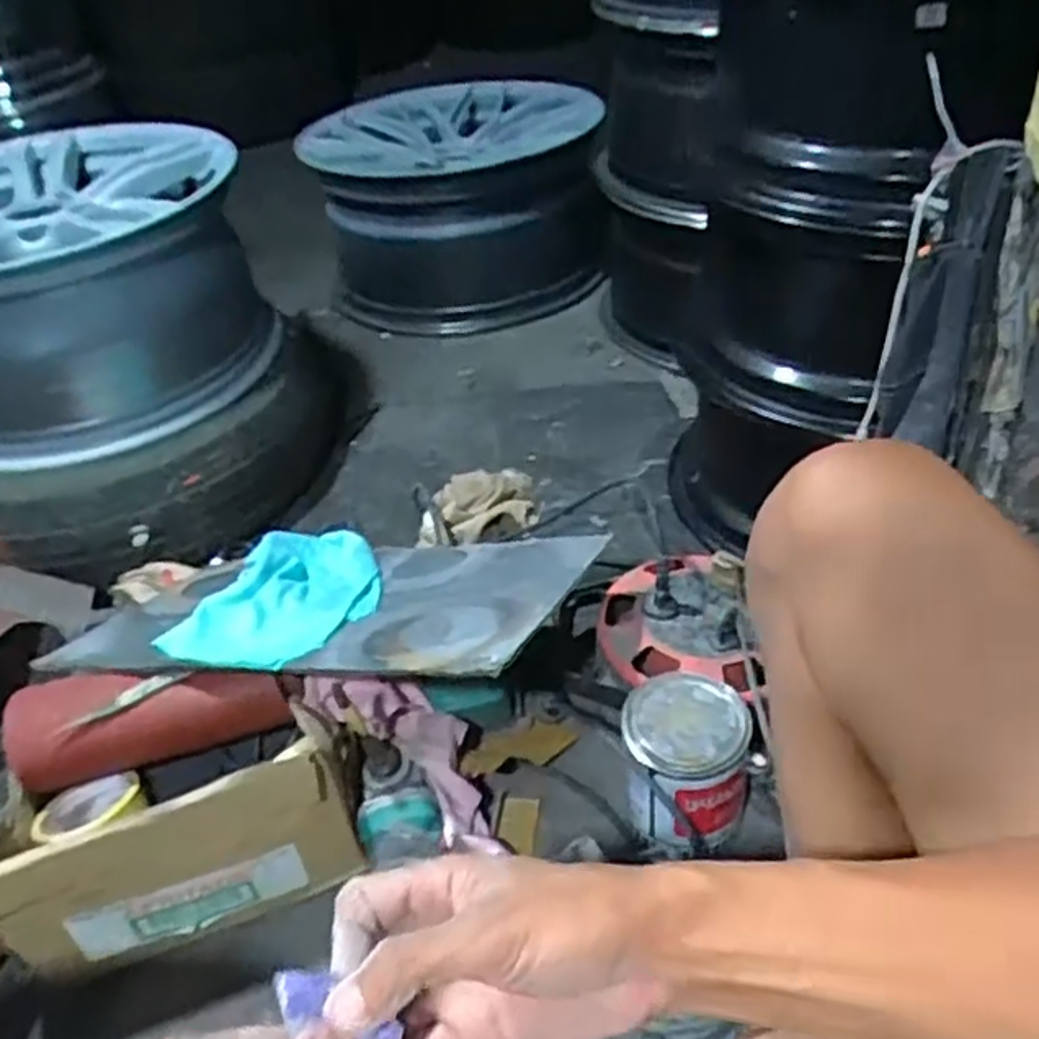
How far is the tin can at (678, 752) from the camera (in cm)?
78.3
